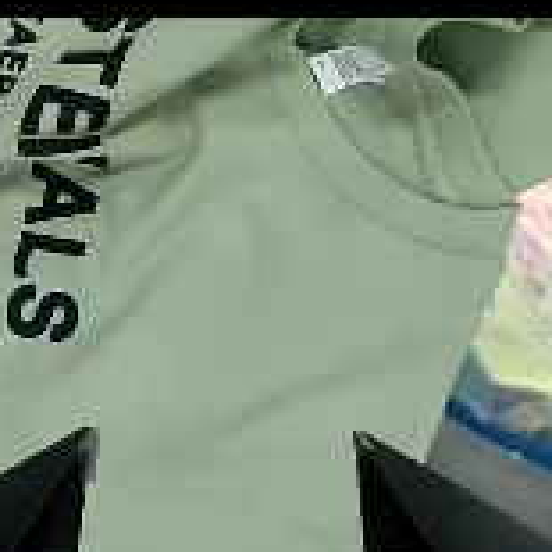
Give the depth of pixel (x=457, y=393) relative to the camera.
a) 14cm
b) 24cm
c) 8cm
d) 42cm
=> d) 42cm
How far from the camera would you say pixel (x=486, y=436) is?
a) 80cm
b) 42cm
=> b) 42cm
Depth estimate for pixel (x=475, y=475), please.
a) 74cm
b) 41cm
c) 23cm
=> b) 41cm
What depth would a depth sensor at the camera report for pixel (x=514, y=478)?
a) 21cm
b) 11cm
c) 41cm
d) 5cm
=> c) 41cm
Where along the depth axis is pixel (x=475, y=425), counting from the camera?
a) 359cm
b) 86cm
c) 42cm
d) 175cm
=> c) 42cm
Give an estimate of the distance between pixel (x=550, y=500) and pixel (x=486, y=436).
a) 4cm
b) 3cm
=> a) 4cm
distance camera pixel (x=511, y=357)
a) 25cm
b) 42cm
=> b) 42cm
